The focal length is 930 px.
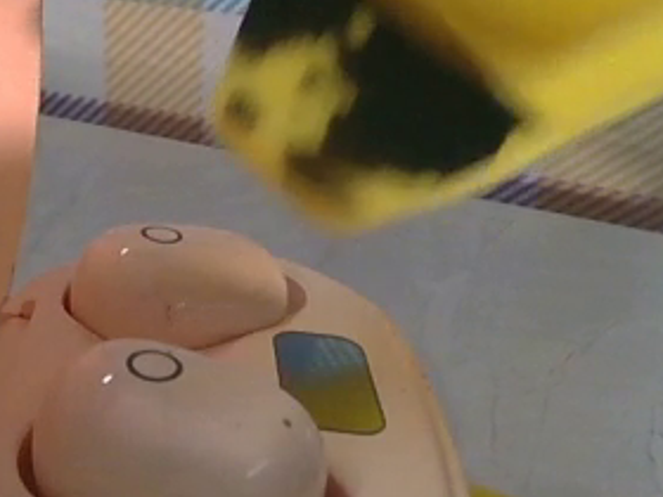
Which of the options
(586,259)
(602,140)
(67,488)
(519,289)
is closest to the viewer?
(67,488)

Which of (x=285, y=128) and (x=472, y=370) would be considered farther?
(x=472, y=370)

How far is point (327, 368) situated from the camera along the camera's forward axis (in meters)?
0.08

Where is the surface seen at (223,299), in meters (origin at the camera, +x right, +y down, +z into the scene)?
(-0.010, 0.005, 0.085)

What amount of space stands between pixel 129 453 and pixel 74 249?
1.598 feet

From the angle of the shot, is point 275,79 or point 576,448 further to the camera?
point 576,448

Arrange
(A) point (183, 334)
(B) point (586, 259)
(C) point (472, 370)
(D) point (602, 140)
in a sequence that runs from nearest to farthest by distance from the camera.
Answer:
(A) point (183, 334)
(C) point (472, 370)
(B) point (586, 259)
(D) point (602, 140)

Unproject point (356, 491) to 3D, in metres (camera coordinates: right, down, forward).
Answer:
(0.002, 0.017, 0.067)

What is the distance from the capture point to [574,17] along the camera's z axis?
0.04 metres

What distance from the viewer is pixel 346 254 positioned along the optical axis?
0.55 m

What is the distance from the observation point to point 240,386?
0.07 m

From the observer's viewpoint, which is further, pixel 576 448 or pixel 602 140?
pixel 602 140

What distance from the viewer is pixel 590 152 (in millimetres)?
672

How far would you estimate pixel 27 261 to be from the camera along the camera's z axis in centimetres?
51.4

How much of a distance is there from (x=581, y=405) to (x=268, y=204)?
0.23 meters

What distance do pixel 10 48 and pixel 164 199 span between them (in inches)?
20.18

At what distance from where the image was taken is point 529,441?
1.400ft

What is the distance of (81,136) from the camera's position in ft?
2.18

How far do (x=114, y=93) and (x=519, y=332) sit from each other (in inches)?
16.46

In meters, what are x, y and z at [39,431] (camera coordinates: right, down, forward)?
(-0.021, 0.013, 0.065)

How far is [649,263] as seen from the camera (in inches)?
22.43

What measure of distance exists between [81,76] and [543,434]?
500mm

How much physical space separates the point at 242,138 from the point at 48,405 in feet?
0.09
